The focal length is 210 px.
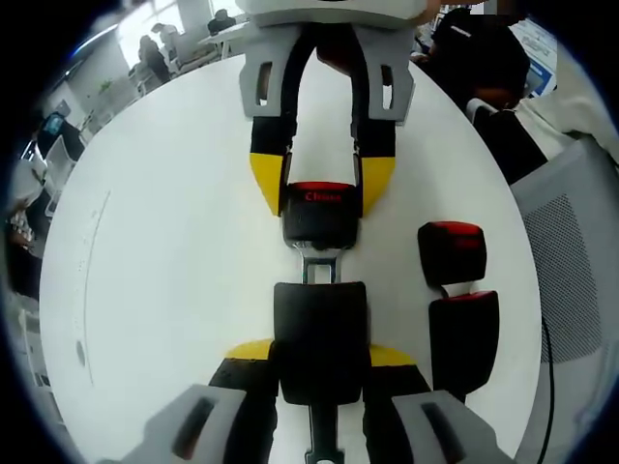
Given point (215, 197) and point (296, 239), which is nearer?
point (296, 239)

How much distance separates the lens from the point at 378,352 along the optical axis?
0.299 feet

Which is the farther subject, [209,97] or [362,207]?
[209,97]

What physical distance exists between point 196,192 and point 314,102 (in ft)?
0.543

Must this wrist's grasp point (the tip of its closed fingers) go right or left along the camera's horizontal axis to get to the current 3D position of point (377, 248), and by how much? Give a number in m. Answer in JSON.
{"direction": "right", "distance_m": 0.040}

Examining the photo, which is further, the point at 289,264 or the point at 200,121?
the point at 200,121

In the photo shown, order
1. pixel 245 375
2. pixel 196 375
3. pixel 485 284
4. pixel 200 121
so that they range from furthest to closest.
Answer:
1. pixel 200 121
2. pixel 485 284
3. pixel 196 375
4. pixel 245 375

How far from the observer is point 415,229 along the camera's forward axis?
0.482ft

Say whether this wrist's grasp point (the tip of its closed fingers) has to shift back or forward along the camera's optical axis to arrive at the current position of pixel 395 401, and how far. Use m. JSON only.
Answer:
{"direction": "back", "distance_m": 0.064}

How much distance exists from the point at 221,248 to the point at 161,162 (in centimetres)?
15.1

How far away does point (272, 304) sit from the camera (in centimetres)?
12.7

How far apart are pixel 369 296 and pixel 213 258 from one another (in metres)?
0.114

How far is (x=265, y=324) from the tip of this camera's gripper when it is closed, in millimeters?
38

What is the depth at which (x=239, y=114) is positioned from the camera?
7.63 inches

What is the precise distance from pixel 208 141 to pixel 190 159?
0.095ft

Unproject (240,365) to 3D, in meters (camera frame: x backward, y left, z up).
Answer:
(-0.077, 0.034, -0.055)

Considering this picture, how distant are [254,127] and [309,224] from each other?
0.068 metres

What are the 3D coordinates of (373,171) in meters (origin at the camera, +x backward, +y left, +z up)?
(-0.111, -0.034, 0.043)

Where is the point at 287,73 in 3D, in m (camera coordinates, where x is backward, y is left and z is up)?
(-0.081, 0.015, 0.093)

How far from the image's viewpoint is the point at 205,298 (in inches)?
4.98

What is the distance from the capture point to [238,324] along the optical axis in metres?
0.122

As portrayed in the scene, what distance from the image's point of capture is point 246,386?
0.208 ft

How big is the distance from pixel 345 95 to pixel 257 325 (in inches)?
10.57

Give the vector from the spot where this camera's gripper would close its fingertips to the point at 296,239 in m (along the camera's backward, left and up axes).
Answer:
(-0.009, 0.016, 0.062)

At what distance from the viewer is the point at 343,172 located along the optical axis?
163 mm

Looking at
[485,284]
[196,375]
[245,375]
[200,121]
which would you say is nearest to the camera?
[245,375]

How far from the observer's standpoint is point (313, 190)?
12.8cm
